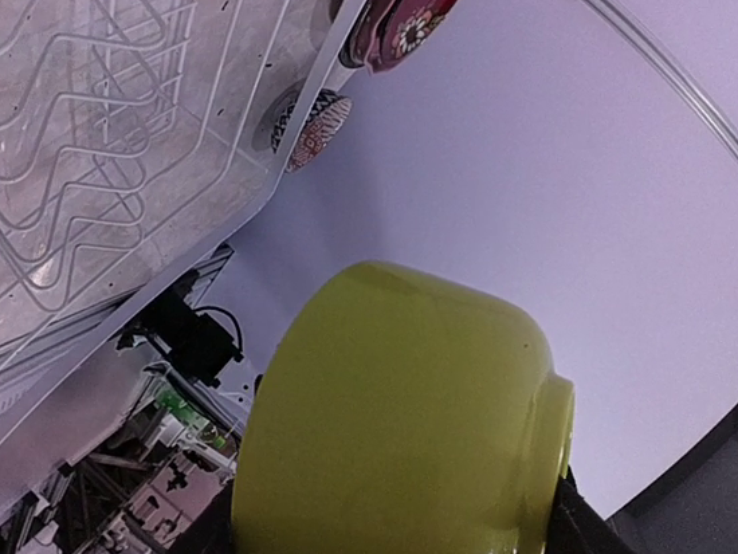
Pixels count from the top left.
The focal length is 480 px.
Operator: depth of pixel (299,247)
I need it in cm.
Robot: 80.3 centimeters
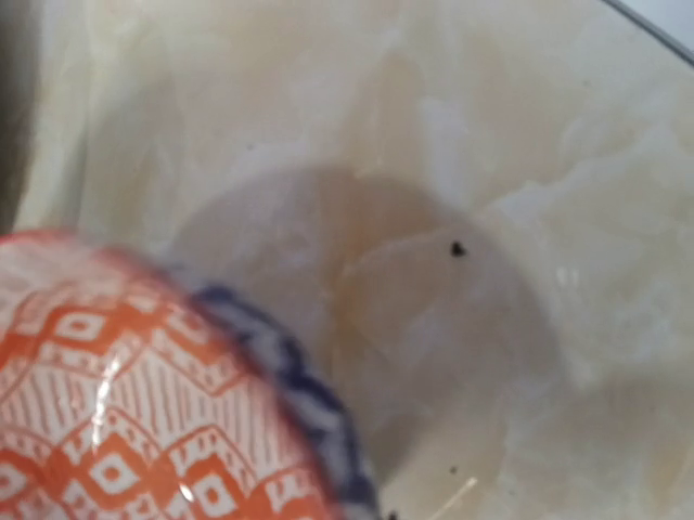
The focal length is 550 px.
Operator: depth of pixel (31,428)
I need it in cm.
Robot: 12.4 centimeters
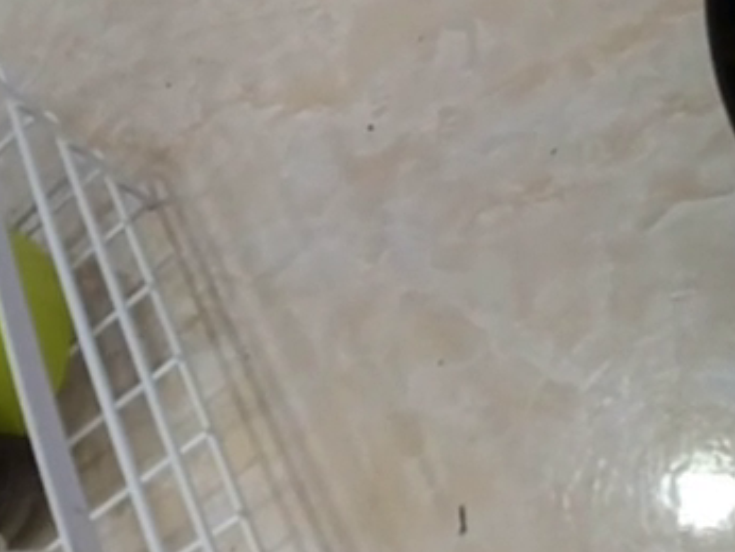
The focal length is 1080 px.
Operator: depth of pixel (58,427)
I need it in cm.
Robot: 24.2 centimeters
